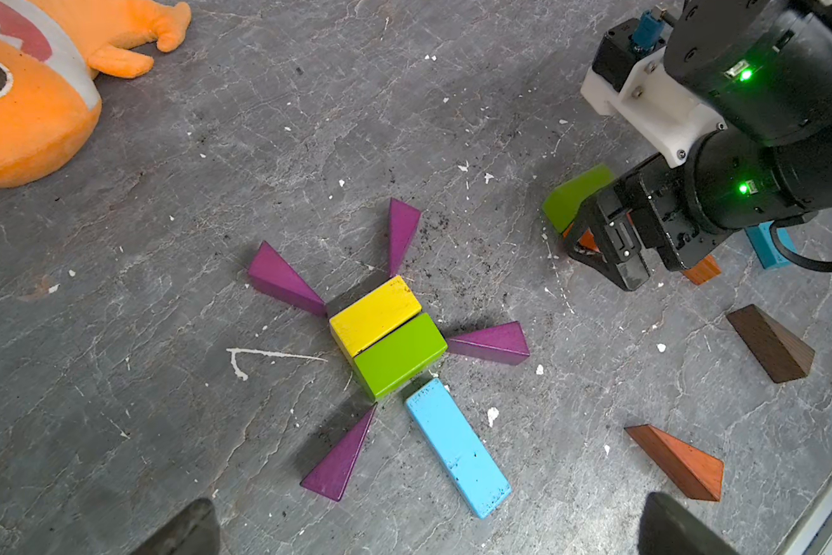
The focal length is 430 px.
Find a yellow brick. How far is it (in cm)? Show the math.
Location: (374, 312)
Endpoints: (337, 343), (411, 290)
Span in pixels = sqrt((411 - 337)**2 + (343 - 290)**2) = 91 px
Physical span ~ 6.2 cm
Depth = focal length * physical span / span in pixels = 430 * 6.2 / 91 = 29.3 cm
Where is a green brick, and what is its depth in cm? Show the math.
Location: (398, 353)
Endpoints: (363, 382), (438, 330)
Span in pixels = sqrt((438 - 363)**2 + (382 - 330)**2) = 91 px
Physical span ~ 6.1 cm
Depth = focal length * physical span / span in pixels = 430 * 6.1 / 91 = 28.8 cm
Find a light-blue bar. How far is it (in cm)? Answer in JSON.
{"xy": [457, 446], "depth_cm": 28.6}
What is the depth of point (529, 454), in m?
0.306
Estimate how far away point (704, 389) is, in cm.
34.8
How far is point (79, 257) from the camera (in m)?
0.304
